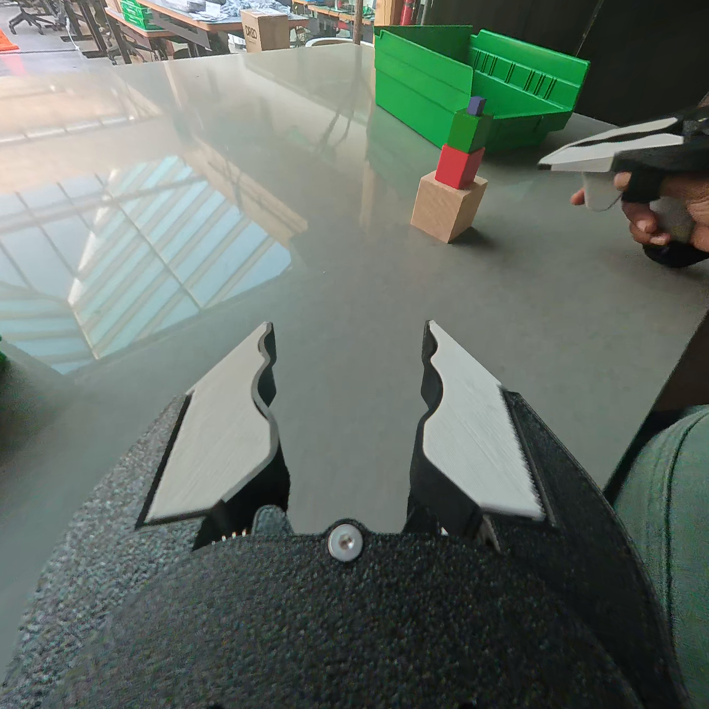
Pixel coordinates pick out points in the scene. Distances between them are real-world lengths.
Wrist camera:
Q: Determine the distance from the spot at 486,291 to the spot at 695,72. Reply in plain English.
A: The 3D distance between the spot at 486,291 and the spot at 695,72 comes to 388.9 cm.
Q: Depth reading at the spot at 20,591? Reply in plain English.
A: The spot at 20,591 is at a depth of 13.9 cm.
Q: Give me the depth of the spot at 146,185. Reply in plain English.
A: The camera's distance to the spot at 146,185 comes out to 35.9 cm.
Q: How far does the spot at 557,353 lie from the point of view of this shot? Reply in plain English.
A: The spot at 557,353 is at a depth of 24.2 cm.
Q: Could you work out the distance between the spot at 146,185 and the spot at 20,591? Reply in plain English.
A: From the spot at 146,185 to the spot at 20,591 it is 39.6 cm.
